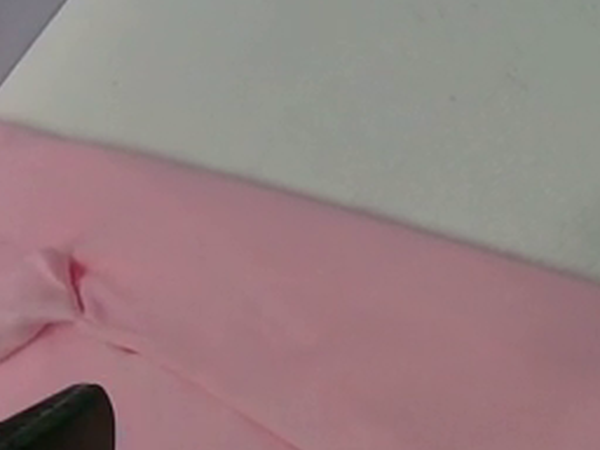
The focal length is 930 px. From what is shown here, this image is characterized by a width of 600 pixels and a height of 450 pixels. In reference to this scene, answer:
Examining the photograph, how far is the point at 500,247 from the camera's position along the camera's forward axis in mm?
341

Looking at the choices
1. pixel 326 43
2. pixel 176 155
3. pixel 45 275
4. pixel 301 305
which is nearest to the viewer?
pixel 301 305

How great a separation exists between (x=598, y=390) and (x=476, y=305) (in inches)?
2.31

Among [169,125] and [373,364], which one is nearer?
[373,364]

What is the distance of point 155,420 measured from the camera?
1.453 ft

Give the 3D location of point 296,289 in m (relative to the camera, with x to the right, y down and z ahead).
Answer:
(-0.001, 0.028, 0.404)

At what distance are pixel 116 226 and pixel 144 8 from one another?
5.03 inches

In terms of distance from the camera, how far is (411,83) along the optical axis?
39.1 cm

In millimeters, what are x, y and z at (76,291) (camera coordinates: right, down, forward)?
(-120, 37, 510)

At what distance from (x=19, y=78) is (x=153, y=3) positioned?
0.418ft

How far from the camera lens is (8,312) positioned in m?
0.55

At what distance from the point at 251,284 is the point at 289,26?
0.414ft

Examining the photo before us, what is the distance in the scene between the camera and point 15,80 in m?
0.61

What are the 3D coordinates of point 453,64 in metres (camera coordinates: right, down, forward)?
(0.063, -0.066, 0.378)

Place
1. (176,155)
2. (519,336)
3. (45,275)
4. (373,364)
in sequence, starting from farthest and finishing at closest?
1. (45,275)
2. (176,155)
3. (373,364)
4. (519,336)

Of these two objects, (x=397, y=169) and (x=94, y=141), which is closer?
(x=397, y=169)

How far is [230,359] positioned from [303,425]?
5.5cm

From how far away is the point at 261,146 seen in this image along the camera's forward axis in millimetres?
443

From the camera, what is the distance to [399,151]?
386 millimetres

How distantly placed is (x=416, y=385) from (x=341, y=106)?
0.13 metres

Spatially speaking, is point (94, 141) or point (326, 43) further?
point (94, 141)

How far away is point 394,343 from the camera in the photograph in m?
0.36

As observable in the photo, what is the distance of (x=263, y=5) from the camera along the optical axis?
0.47m
